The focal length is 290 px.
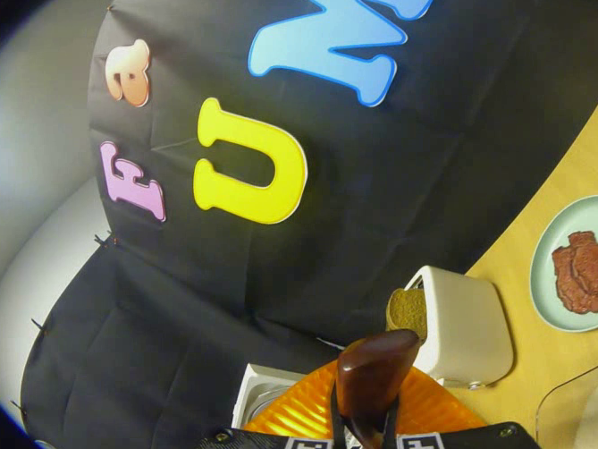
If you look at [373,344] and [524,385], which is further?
[524,385]

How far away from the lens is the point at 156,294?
112.7 cm

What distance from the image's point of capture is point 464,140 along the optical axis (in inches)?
19.61

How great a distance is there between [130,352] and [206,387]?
0.36 meters

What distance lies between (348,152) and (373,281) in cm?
43.2

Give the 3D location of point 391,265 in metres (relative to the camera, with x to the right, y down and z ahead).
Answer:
(0.251, 0.127, 0.756)

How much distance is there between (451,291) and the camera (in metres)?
0.43

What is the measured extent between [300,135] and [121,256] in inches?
43.82

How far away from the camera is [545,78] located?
0.33 m

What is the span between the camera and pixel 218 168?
79.7cm

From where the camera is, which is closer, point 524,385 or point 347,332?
point 524,385

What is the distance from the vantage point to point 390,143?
1.877 ft

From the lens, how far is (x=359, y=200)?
68.3 cm

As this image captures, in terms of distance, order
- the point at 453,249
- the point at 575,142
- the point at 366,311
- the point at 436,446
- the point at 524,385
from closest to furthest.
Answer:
the point at 436,446
the point at 524,385
the point at 575,142
the point at 453,249
the point at 366,311

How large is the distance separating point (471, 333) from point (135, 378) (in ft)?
3.94

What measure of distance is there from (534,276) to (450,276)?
0.509 ft

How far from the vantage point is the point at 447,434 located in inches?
2.16

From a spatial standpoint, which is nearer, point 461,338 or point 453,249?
point 461,338

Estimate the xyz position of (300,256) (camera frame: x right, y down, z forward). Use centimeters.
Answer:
(0.4, 10.6, 85.3)

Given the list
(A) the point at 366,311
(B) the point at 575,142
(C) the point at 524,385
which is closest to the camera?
(C) the point at 524,385

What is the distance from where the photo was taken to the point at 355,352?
82 mm

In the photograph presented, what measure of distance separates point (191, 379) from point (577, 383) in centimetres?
114.2

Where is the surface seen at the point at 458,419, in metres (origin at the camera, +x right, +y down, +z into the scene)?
(0.050, 0.077, 0.066)
